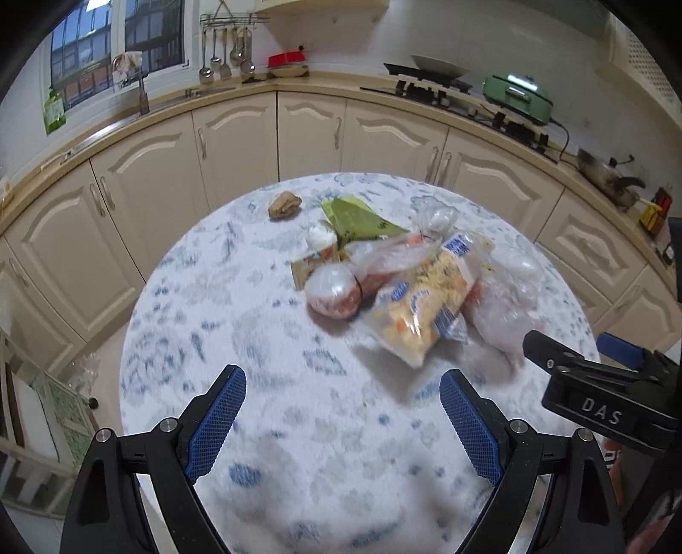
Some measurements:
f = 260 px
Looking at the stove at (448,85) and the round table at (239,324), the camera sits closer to the round table.
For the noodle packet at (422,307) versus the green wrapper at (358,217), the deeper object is the green wrapper.
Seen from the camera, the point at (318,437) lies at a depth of 18.7 centimeters.
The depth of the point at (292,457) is 17.6 centimeters.
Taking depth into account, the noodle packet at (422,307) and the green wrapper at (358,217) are 12.4 centimeters apart.
